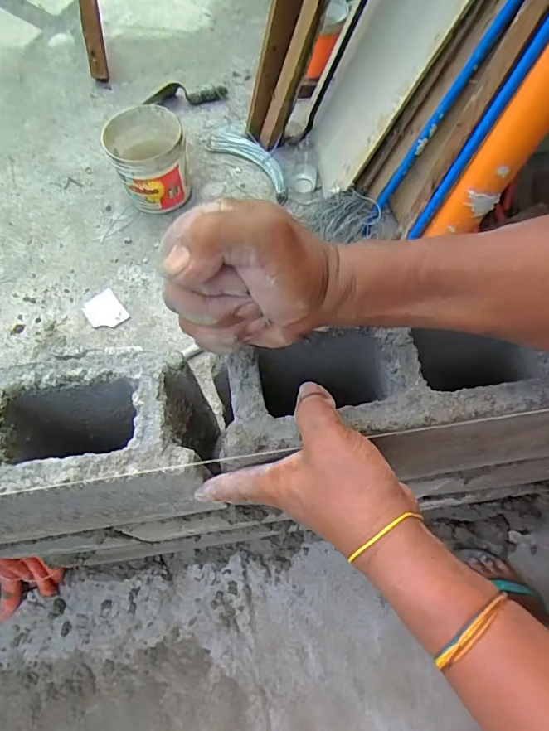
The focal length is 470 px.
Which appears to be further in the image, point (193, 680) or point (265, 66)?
point (265, 66)

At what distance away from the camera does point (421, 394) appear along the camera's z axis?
319 millimetres

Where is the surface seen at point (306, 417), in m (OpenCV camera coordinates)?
(0.020, 0.032, 0.292)

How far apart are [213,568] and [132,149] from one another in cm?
111.8

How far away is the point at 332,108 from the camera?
140.0 cm

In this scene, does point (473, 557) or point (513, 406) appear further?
point (473, 557)

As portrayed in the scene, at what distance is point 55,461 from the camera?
30.8 centimetres

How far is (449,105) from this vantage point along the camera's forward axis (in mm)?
941

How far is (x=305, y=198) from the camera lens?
1.330 m

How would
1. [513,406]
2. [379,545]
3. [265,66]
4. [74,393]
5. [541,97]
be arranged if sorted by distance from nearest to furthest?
[379,545]
[513,406]
[74,393]
[541,97]
[265,66]

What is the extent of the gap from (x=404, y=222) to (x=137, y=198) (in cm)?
72.1

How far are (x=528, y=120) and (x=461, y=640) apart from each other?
853 mm

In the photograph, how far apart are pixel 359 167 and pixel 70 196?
829mm

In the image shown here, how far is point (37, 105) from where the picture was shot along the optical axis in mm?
1540

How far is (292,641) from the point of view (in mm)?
878

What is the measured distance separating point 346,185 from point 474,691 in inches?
46.41

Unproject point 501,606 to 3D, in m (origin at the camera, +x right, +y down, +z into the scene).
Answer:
(0.113, 0.120, 0.232)

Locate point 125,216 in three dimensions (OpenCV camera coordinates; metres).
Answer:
(-0.419, -0.419, 1.314)

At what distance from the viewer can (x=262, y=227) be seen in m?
0.227

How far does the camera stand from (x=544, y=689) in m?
0.204

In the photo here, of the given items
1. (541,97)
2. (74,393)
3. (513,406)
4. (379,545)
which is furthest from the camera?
(541,97)

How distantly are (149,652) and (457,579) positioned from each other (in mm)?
836

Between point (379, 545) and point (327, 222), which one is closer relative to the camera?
point (379, 545)
